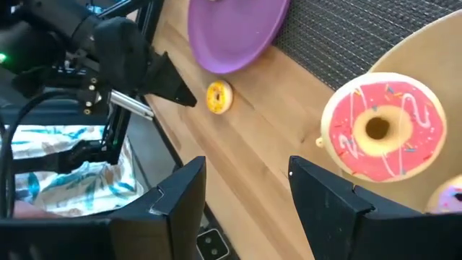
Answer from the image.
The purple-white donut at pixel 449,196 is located 5.8 inches from the end effector's fingertips.
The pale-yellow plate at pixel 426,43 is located 6.6 inches from the end effector's fingertips.
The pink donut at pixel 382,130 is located 4.9 inches from the end effector's fingertips.
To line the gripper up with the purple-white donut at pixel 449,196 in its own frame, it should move 5.4 inches right and 1.6 inches down.
